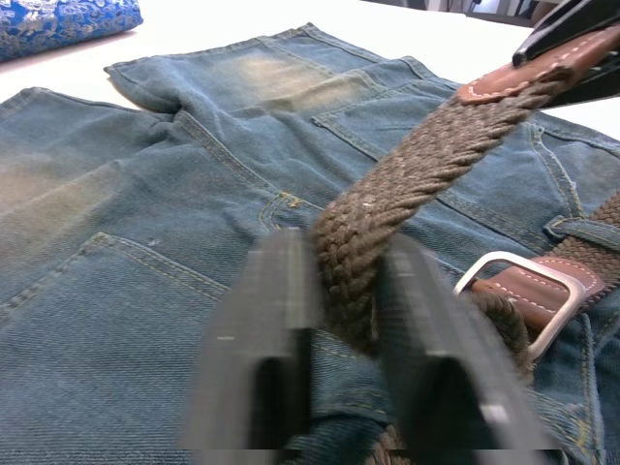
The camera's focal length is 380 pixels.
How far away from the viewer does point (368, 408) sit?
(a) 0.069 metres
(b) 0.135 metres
b
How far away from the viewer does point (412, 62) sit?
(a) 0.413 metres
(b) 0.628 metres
a
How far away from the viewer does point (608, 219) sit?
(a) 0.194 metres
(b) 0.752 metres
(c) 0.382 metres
a
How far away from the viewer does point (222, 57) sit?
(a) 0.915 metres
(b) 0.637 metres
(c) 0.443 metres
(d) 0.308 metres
c
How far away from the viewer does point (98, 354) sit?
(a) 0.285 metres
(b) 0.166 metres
b
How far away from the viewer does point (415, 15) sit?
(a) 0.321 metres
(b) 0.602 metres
b
